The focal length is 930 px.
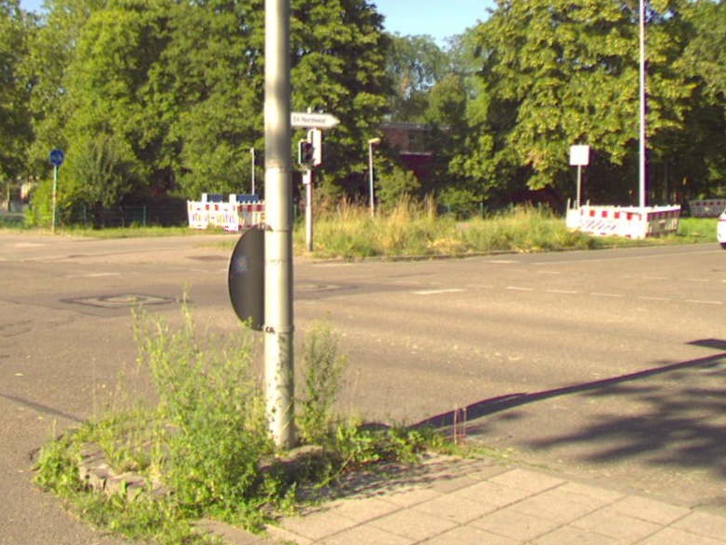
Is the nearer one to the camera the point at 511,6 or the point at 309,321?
the point at 309,321

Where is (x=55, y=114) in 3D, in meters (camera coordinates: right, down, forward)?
(-21.99, -10.86, 63.85)

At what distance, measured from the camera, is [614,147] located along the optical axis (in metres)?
52.0

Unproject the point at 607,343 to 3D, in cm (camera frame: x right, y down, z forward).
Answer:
(248, 69, 1019)

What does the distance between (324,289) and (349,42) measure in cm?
2954

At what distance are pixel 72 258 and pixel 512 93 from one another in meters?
35.2

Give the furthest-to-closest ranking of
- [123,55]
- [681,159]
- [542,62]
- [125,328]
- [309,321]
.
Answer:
[681,159] → [542,62] → [123,55] → [309,321] → [125,328]

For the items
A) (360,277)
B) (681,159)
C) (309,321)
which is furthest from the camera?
(681,159)

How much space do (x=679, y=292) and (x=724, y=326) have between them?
17.7ft

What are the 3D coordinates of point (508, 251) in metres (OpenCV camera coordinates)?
(4.08, -0.61, 27.68)

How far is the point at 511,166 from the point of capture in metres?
52.0

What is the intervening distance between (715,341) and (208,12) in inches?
1453

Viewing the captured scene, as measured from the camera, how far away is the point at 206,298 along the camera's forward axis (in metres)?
13.6

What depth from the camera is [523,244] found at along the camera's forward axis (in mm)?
29207

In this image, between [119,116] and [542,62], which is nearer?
[119,116]

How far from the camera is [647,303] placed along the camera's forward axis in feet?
49.2

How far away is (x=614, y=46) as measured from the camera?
53025mm

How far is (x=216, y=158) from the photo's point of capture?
124 feet

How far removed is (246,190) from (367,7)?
474 inches

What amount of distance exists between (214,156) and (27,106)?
35398 millimetres

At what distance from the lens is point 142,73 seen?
45987 millimetres

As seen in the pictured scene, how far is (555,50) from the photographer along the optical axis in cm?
5344

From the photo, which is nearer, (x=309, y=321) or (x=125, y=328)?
(x=125, y=328)
